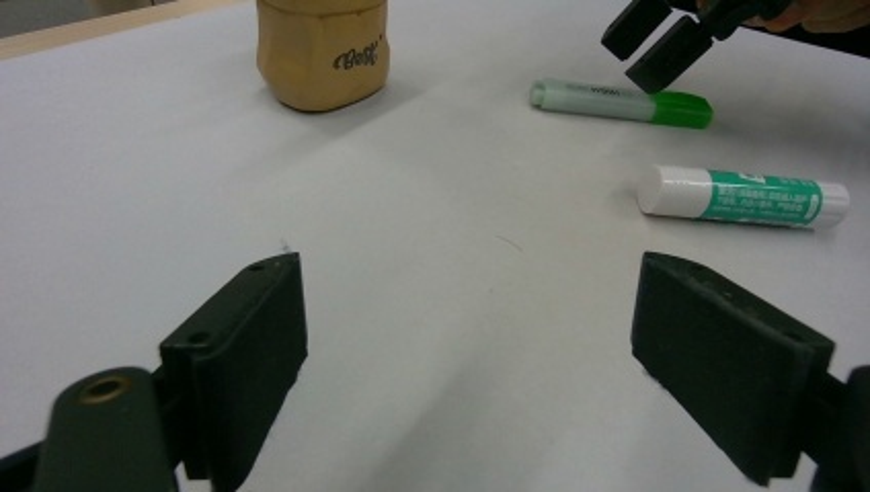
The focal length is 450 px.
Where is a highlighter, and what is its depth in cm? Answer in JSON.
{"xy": [620, 101], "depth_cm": 29.3}
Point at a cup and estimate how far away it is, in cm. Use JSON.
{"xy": [321, 52], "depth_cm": 25.1}
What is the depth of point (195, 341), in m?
0.065
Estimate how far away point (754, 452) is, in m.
0.069
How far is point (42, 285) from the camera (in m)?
0.176
